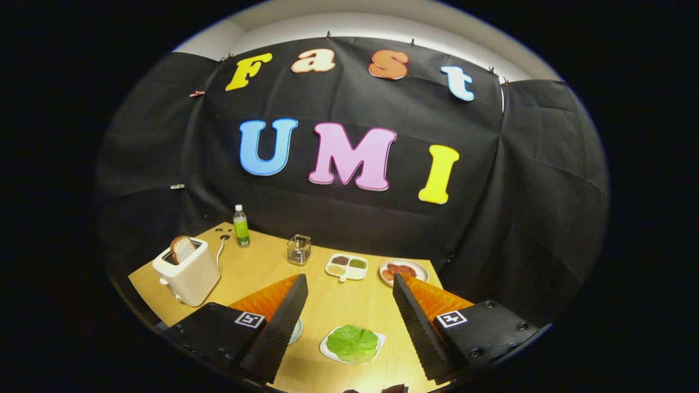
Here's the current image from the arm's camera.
The distance between the lens and the spot at (426, 202) is 0.786 m.
The photo places the spot at (300, 114) at a depth of 0.688 m.
The distance separating the spot at (300, 114) and the spot at (404, 161) is roughly 0.533 m.
The spot at (490, 284) has a depth from the camera of 0.653 m.
The spot at (328, 111) has a depth from the camera of 0.684 m.
The estimated depth of the spot at (406, 144) from the camera is 0.718 m.
The camera sees the spot at (310, 262) at a depth of 0.674 m.
The distance of the spot at (406, 144) from the spot at (310, 262) is about 0.697 m.
